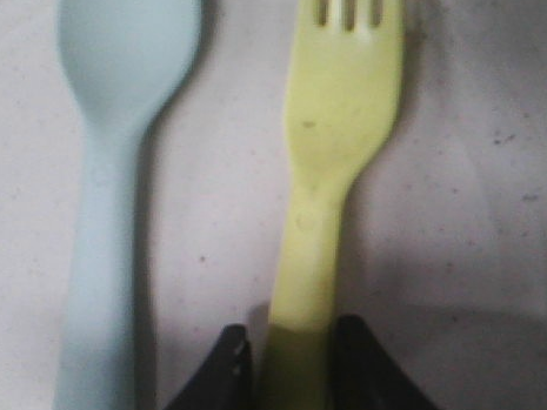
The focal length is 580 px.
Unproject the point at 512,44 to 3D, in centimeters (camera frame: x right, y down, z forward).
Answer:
(4.5, -3.0, 10.8)

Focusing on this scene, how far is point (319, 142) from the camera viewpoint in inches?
4.54

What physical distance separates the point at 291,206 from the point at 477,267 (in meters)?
0.040

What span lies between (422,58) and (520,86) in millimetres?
20

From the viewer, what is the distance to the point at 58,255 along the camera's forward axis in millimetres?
131

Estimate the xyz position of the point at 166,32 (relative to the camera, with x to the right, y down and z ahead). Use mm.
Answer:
(-22, -35, 119)

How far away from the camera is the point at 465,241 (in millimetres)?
118

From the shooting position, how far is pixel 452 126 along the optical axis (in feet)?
0.386

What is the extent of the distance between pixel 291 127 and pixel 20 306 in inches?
2.89

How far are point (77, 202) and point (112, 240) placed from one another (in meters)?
0.015

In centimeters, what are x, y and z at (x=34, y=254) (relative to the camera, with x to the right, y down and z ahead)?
(-5.3, 1.1, 13.2)

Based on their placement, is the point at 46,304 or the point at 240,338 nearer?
the point at 240,338

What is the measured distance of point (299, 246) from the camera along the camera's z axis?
11.3 cm

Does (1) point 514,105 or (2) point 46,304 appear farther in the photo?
(2) point 46,304

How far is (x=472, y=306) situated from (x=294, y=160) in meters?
0.047

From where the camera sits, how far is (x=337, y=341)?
0.341ft

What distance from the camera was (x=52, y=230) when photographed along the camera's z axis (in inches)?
5.18

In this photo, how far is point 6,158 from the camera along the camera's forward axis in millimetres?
133

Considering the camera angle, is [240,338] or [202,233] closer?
[240,338]

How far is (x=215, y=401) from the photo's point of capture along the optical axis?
84 mm
